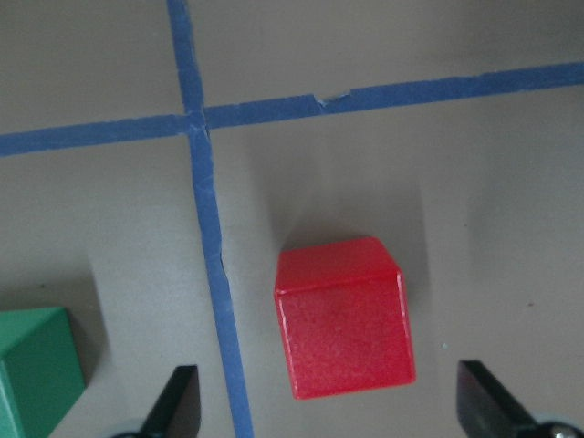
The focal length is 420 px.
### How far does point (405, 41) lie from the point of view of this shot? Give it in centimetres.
Point (405, 41) sits about 19 cm away.

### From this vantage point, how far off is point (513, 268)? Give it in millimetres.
Approximately 207 mm.

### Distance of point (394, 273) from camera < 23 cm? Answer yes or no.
Yes

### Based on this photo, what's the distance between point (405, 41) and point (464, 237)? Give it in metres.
Roughly 0.09 m in a straight line.

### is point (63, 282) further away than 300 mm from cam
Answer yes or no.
No

